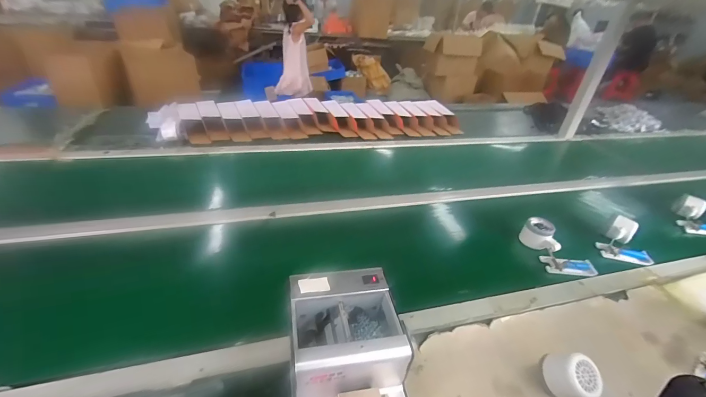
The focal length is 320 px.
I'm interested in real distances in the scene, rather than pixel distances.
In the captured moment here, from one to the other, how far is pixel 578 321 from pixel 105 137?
4.132 ft

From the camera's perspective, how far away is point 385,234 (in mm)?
924

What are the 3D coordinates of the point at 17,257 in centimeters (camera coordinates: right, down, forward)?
(-80.8, 14.1, 77.0)

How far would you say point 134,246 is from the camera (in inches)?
42.29

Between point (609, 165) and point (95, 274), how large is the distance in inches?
82.68

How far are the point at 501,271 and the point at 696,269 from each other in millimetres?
417

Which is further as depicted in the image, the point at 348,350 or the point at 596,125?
the point at 596,125

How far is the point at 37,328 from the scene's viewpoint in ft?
2.521

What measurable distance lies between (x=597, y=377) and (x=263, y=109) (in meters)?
1.103

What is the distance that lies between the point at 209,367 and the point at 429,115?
1.100 meters

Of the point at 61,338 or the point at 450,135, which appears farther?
the point at 450,135

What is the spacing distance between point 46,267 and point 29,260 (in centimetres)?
4.3

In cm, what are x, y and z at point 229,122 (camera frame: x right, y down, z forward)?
(-40.9, -25.1, 105.3)

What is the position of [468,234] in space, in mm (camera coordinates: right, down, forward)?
(295, 92, 812)

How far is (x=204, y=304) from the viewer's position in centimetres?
122.8

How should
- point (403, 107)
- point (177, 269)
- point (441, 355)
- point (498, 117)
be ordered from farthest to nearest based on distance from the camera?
point (498, 117) → point (403, 107) → point (177, 269) → point (441, 355)

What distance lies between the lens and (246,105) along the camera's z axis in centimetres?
114.5

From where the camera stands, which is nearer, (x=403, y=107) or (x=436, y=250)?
(x=436, y=250)

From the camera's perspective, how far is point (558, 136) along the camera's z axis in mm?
1321

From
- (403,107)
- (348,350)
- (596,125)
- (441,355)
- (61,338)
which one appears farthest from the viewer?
(596,125)

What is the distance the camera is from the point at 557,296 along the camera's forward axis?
1.941 feet

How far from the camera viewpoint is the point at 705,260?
27.99 inches

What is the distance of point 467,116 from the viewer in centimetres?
203.2
